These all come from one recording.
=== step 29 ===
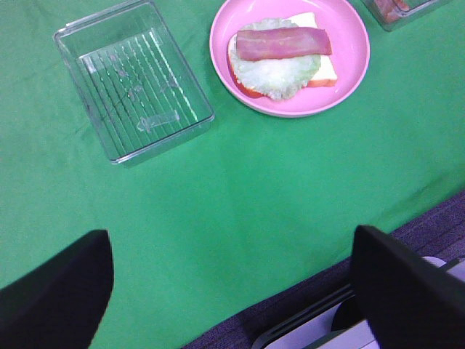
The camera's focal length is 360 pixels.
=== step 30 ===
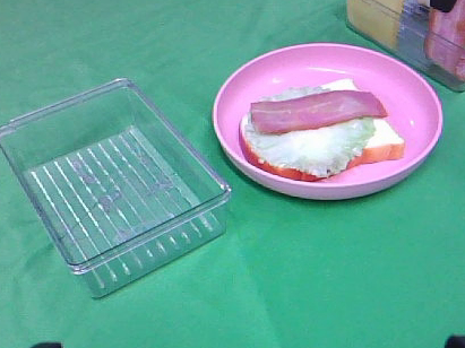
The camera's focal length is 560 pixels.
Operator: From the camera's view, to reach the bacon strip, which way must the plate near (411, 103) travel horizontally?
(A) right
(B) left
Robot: (B) left
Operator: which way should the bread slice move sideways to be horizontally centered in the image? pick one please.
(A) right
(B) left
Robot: (B) left
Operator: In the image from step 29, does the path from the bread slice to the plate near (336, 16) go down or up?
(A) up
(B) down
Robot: (A) up
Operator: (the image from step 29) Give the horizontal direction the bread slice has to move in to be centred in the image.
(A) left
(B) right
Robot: (A) left
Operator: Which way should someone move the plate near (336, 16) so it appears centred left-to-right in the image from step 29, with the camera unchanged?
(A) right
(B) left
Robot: (B) left
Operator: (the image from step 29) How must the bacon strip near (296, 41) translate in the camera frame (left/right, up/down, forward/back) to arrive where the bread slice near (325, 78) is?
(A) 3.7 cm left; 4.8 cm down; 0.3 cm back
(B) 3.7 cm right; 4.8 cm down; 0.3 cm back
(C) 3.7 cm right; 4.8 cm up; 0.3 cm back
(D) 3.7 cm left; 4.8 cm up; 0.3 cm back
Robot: (B) 3.7 cm right; 4.8 cm down; 0.3 cm back
